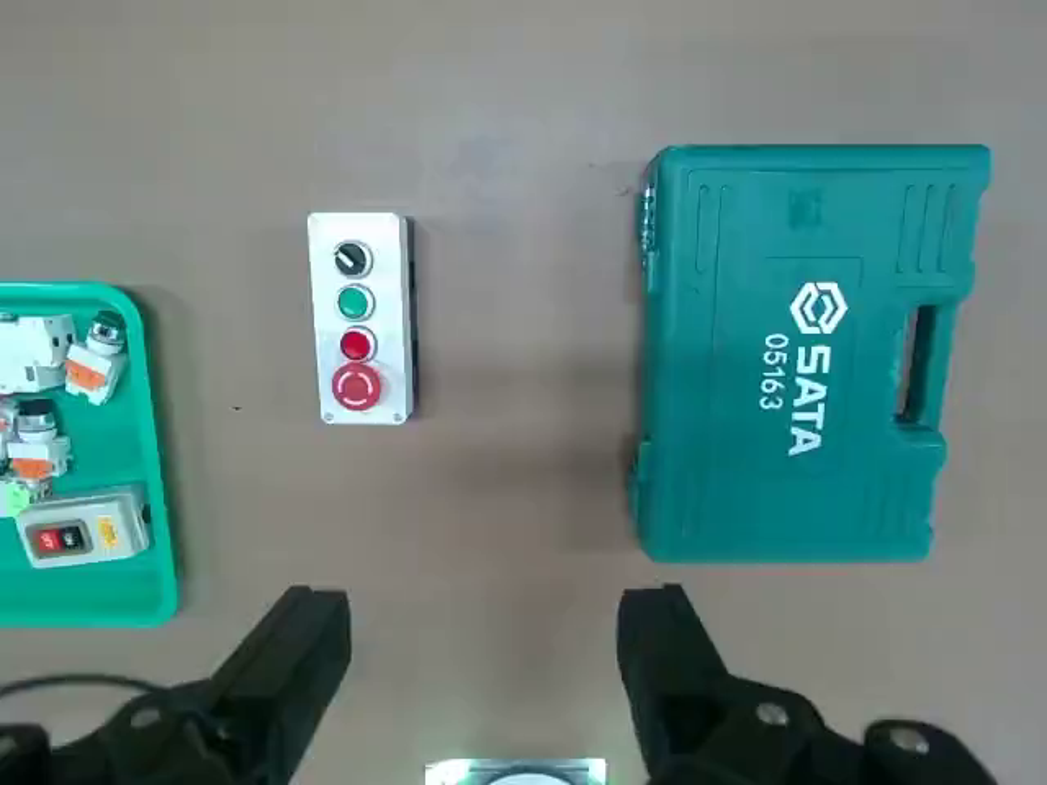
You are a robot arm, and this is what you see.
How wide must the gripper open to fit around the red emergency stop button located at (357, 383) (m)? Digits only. 0.037
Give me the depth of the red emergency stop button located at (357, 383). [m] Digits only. 0.497
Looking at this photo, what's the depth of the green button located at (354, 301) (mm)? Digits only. 492
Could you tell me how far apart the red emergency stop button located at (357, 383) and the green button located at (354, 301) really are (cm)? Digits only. 6.4
